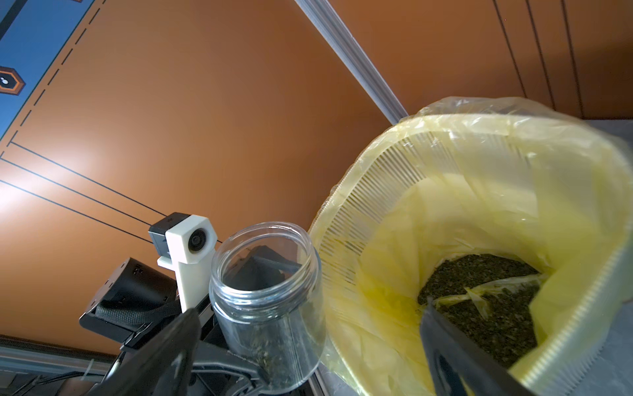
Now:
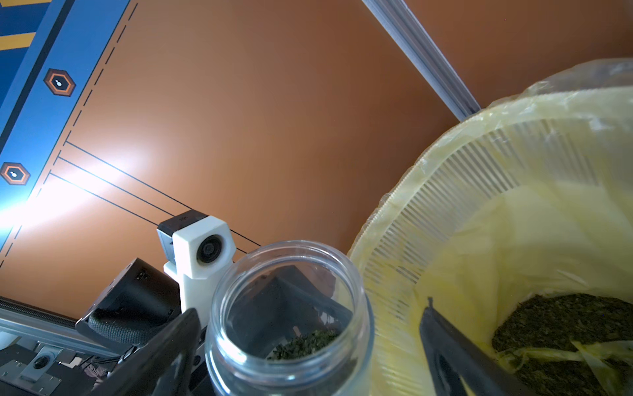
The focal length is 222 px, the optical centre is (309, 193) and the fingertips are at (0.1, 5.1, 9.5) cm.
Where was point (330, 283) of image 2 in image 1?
[293, 251]
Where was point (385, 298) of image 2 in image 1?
[337, 266]
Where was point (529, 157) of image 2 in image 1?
[427, 157]
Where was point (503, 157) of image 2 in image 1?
[413, 157]
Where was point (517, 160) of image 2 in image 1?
[421, 159]
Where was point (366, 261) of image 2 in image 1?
[321, 238]
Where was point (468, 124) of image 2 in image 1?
[388, 133]
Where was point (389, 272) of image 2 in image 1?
[338, 246]
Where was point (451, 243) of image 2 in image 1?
[384, 222]
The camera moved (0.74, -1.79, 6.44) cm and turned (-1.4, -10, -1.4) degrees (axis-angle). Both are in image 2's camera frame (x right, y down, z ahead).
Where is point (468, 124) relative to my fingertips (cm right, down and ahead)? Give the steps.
In image 1: (388, 133)
Lens distortion: small
Without the rotation = (388, 133) rotated by (1.4, 10, 1.4) degrees = (438, 124)
Parallax in x = 438 - 468 = -30 px
Pixels from centre = 438 - 309 = 129 px
Depth = (focal length * move right - pixels from centre * move ahead) / parallax = (222 * 0.74 - 129 * 6.44) / (-30) = (164.28 - 830.76) / (-30) = -666.48 / (-30) = 22.2 cm
Right of the camera ≈ 15.9 cm
Down from the camera ≈ -6.4 cm
Offset = (right, down, depth) - fingertips = (15.9, -6.4, 22.2) - (0.1, 5.1, 9.5) = (15.8, -11.5, 12.7) cm
Between the fingers? no
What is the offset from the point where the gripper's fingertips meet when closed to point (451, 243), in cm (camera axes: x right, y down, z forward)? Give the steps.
In image 1: (384, 222)
Lens distortion: small
Without the rotation = (384, 222) rotated by (1.4, 10, 1.4) degrees = (429, 221)
Parallax in x = 429 - 451 = -22 px
Pixels from centre = 429 - 309 = 120 px
Depth = (focal length * move right - pixels from centre * move ahead) / parallax = (222 * 0.74 - 120 * 6.44) / (-22) = (164.28 - 772.8) / (-22) = -608.52 / (-22) = 27.7 cm
Right of the camera ≈ 17.8 cm
Down from the camera ≈ 5.9 cm
Offset = (right, down, depth) - fingertips = (17.8, 5.9, 27.7) - (0.1, 5.1, 9.5) = (17.7, 0.8, 18.2) cm
Between the fingers? no
